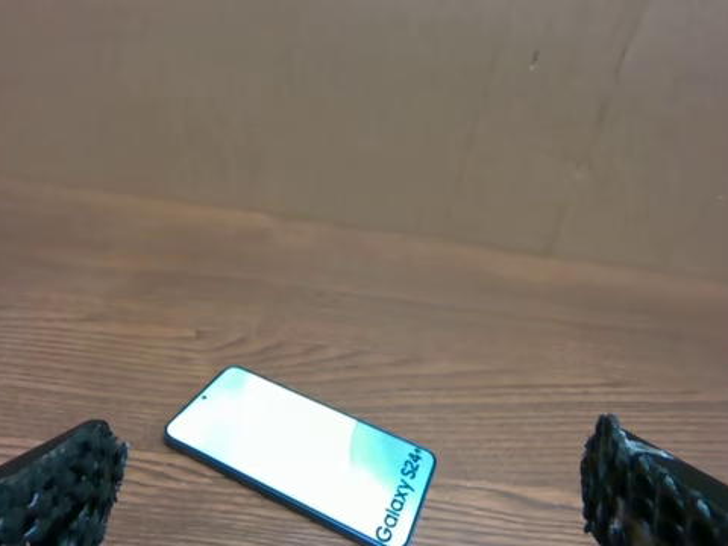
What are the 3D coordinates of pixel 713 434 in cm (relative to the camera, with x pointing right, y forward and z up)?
(28.0, 39.4, -13.0)

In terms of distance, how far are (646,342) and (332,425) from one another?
364 mm

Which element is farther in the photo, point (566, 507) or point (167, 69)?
point (167, 69)

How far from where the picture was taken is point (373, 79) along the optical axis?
55.3 centimetres

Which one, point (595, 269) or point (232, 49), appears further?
point (595, 269)

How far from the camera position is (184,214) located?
0.57 m

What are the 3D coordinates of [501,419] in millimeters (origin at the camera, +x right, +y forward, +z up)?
(102, 367, -109)

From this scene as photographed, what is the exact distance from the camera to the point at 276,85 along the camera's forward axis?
551 mm

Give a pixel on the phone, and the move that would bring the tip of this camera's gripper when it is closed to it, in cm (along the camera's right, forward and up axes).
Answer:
(301, 454), offset (-3.6, 20.0, -7.5)

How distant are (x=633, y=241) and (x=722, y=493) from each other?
26.53 inches

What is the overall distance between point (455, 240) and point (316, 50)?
0.29m

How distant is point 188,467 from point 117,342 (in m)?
0.13

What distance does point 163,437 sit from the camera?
29.9 cm

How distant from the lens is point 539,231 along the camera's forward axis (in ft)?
2.13

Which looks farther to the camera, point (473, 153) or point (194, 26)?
point (473, 153)

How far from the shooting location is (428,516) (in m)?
0.28

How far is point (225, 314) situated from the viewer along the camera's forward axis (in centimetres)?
41.9

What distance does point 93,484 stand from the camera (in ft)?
0.28
